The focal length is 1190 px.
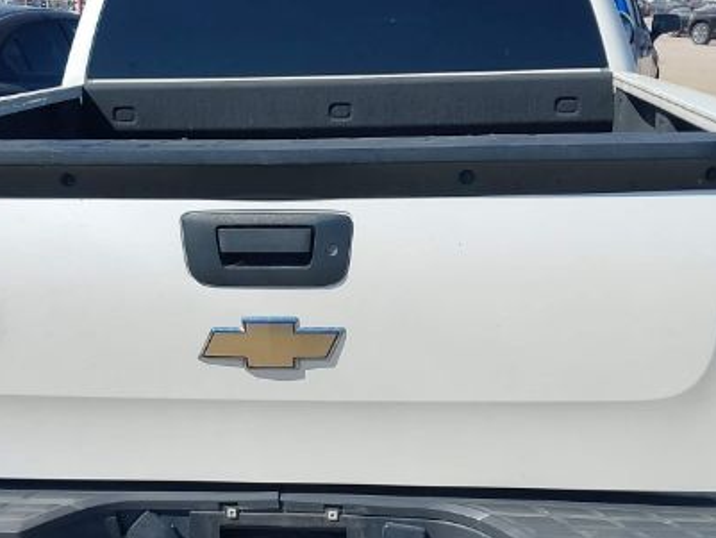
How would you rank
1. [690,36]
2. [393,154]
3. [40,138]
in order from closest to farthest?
[393,154], [40,138], [690,36]

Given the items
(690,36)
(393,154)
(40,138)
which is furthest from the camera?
(690,36)

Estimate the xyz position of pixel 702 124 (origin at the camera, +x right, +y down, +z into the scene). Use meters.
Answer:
(0.86, -0.36, 3.07)

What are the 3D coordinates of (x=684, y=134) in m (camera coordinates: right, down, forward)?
(0.67, -0.27, 2.51)

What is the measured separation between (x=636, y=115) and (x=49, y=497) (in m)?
2.36

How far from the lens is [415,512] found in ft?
8.63

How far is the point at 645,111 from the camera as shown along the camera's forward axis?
12.9ft

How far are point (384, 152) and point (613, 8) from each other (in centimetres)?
223

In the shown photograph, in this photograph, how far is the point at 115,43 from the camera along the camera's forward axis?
4451 mm

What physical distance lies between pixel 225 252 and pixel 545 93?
210 cm

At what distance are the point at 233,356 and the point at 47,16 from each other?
837cm

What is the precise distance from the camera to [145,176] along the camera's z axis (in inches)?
98.5

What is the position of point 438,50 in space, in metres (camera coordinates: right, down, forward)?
(0.29, -0.78, 4.36)

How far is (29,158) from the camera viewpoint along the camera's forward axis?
2.50 metres

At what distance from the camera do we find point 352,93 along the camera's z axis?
4.33 metres

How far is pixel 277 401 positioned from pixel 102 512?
474mm

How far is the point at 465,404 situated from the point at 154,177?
0.82m

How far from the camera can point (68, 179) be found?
2.52 metres

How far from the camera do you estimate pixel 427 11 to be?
440cm

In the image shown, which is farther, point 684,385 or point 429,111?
point 429,111

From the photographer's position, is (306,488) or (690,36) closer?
(306,488)

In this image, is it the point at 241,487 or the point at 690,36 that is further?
the point at 690,36

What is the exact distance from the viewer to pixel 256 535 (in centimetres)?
271
